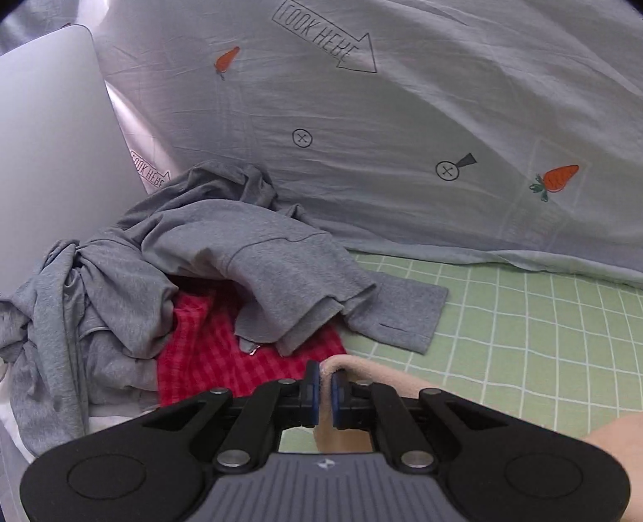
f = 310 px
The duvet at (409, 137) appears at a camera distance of 32.6 cm.
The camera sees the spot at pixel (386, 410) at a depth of 7.8 cm.
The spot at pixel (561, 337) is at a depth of 24.3 cm.
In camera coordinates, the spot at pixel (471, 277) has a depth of 34.4 cm.
